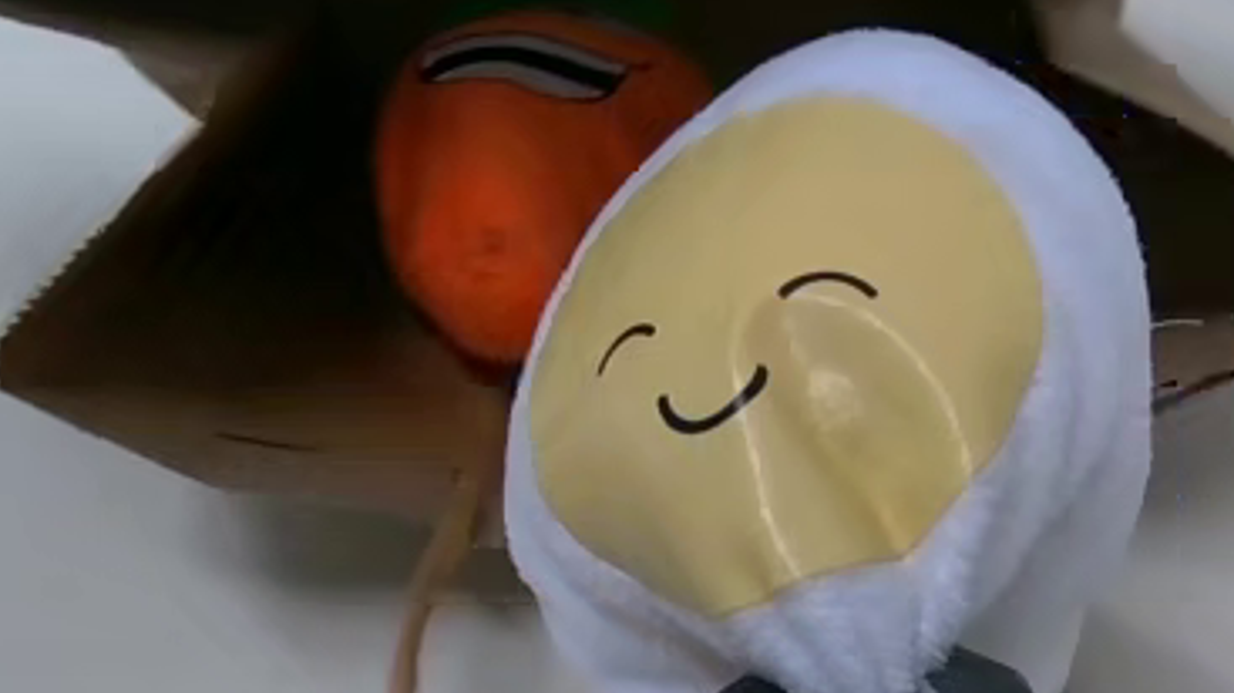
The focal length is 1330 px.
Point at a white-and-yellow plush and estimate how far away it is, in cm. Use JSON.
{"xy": [832, 398], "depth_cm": 9.5}
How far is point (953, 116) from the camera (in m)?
0.114
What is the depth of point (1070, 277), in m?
0.106
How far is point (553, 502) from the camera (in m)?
0.118
